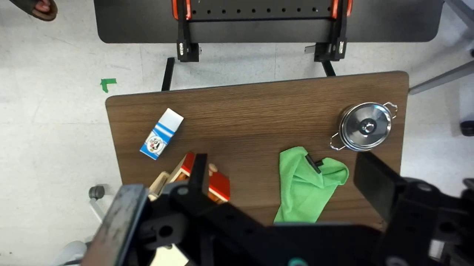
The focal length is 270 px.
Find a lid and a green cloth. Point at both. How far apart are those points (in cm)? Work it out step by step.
Lid: pixel (366, 123), depth ≈ 55.5 cm
Green cloth: pixel (308, 187), depth ≈ 60.7 cm
Gap across the image ≈ 17.5 cm
Depth gap = 60.7 - 55.5 = 5.2 cm
Total distance = √(gap across the image² + depth gap²) = √(17.5² + 5.2²) = 18.3 cm
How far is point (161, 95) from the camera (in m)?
0.572
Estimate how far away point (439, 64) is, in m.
1.222
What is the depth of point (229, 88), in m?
0.561
